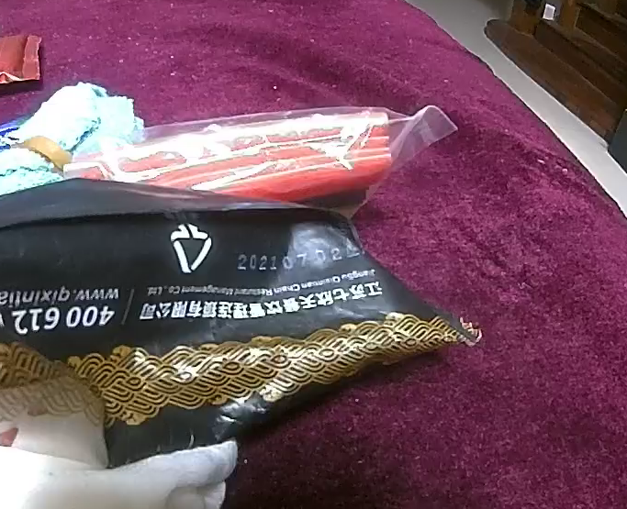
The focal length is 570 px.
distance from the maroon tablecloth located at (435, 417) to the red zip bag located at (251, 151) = 0.077 m
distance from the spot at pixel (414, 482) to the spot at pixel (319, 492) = 0.022 m
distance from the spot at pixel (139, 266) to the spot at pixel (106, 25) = 0.324 m
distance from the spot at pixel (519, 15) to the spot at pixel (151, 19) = 3.002 m
